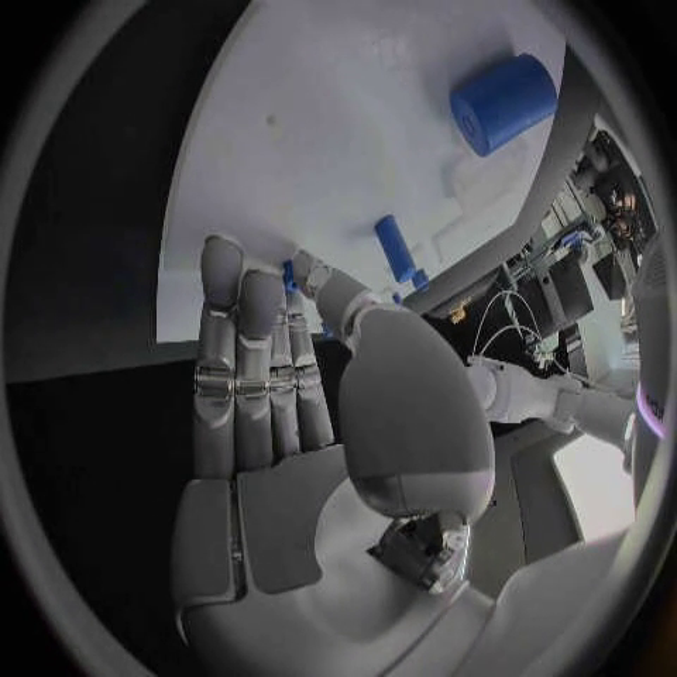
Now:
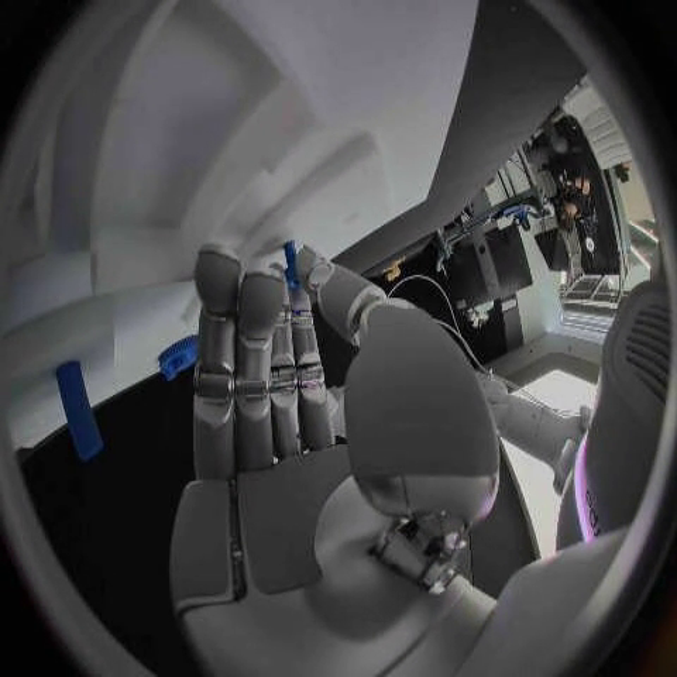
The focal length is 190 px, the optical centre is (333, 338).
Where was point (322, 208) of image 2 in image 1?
[484, 213]
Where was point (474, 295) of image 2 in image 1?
[541, 326]
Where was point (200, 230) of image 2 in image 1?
[460, 200]
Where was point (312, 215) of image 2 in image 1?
[480, 216]
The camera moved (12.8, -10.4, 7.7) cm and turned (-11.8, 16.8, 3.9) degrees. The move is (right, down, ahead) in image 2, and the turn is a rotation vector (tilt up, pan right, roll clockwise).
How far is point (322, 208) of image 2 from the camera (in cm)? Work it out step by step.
Match in image 1: (484, 213)
Lens distortion: too large to triangulate
Depth ≈ 10.6 cm
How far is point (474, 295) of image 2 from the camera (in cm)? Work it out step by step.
Match in image 1: (541, 326)
Lens distortion: too large to triangulate
Depth ≈ 94.8 cm
